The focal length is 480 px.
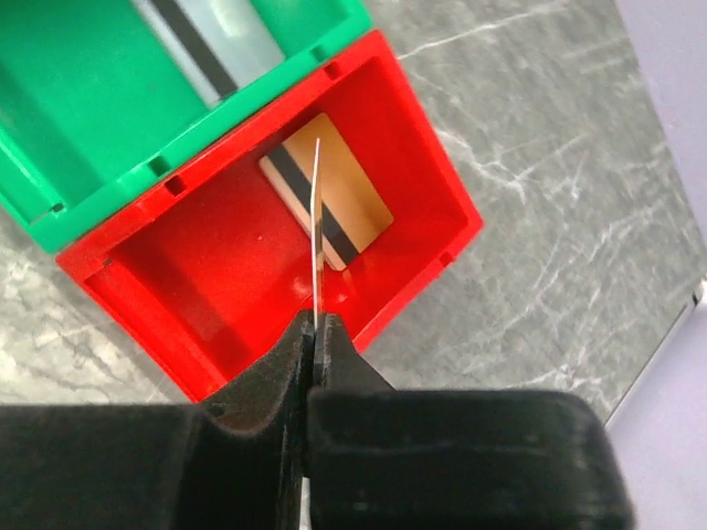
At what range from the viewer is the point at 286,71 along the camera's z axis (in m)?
0.210

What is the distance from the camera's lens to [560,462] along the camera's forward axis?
0.101 feet

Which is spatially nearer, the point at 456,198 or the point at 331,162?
the point at 456,198

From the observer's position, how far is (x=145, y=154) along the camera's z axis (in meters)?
0.252

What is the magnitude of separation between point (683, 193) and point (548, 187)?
0.207 meters

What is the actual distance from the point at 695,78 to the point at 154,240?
18.86 inches

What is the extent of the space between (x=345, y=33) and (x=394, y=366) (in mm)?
220

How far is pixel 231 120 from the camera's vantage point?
0.653 feet

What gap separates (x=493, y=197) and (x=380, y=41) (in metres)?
0.186

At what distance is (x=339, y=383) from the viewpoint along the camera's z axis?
8.6 cm

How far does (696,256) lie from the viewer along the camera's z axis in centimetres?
52.8

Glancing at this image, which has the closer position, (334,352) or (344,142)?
(334,352)

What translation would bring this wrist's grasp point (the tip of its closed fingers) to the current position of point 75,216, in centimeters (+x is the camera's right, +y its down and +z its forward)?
(-10.5, -3.8, 4.5)

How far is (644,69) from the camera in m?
0.461

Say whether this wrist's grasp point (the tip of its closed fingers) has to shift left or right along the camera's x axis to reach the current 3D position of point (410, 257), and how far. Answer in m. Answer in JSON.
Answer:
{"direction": "right", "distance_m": 0.042}

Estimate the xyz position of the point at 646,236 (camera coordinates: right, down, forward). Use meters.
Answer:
(0.291, -0.028, 0.482)

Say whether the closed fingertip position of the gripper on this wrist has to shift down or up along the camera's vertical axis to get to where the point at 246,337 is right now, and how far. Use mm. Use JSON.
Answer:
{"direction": "down", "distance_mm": 26}

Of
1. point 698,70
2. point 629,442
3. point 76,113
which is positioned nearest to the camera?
point 76,113

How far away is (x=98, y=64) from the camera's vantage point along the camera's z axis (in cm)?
23.9

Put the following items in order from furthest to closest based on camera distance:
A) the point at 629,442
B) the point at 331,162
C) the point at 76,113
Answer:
the point at 629,442 > the point at 331,162 > the point at 76,113

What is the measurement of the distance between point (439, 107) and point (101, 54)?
0.219 metres

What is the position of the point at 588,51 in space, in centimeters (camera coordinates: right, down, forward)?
(20.5, -18.7, 42.1)

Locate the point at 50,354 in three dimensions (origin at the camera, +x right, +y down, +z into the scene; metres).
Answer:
(-0.155, 0.046, 0.239)

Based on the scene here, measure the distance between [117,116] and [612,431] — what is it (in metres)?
0.545

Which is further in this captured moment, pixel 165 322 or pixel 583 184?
pixel 583 184

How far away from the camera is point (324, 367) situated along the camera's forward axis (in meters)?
0.096

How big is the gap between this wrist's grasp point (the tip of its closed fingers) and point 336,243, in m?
0.161
